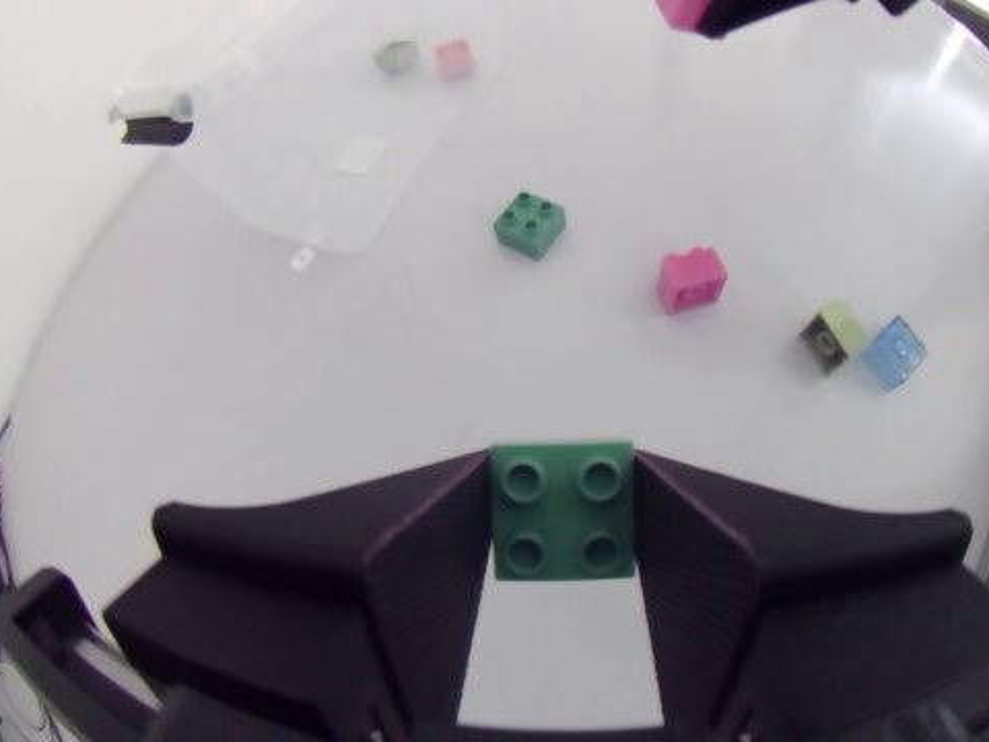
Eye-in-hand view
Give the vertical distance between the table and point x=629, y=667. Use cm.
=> 0.0
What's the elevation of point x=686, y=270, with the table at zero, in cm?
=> 3.1
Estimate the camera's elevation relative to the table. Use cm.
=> 23.9
